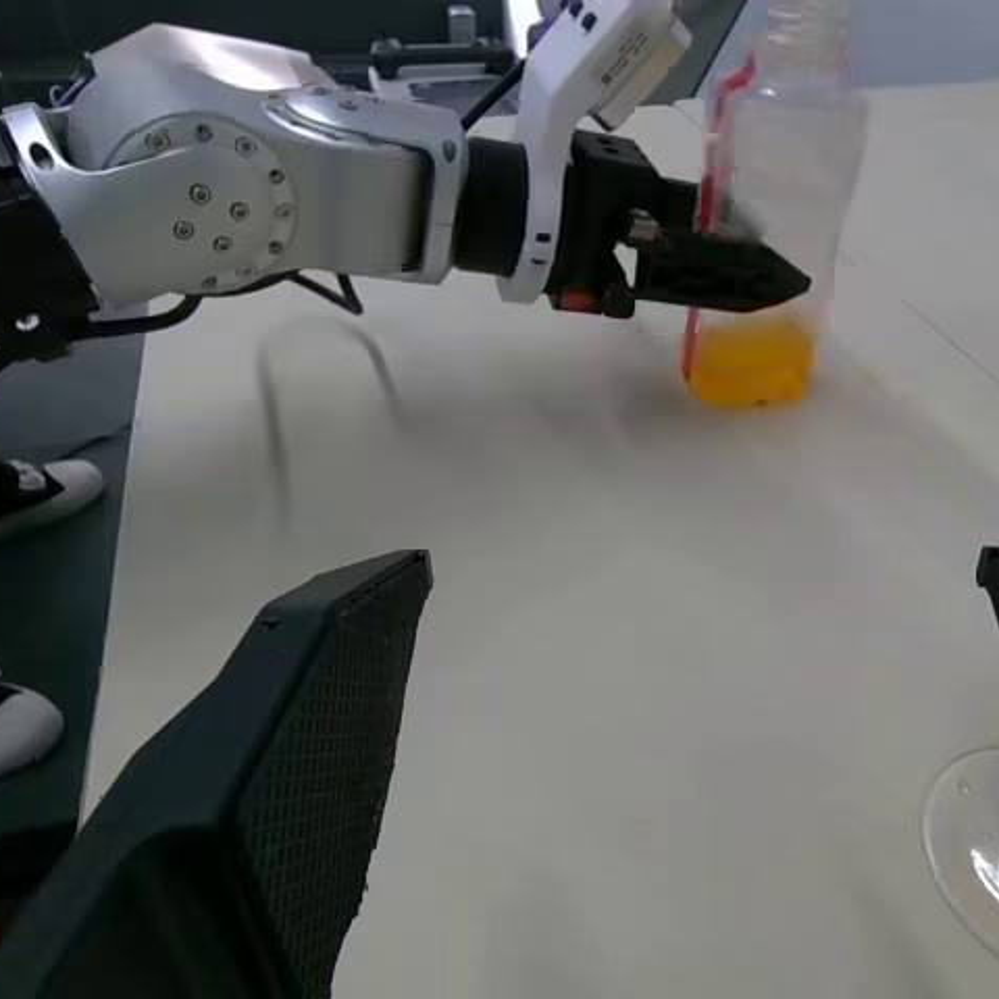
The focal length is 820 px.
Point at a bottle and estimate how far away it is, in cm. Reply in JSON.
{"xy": [785, 130], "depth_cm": 29.0}
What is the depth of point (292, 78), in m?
0.264
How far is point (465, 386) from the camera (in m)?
0.365
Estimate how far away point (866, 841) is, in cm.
22.4
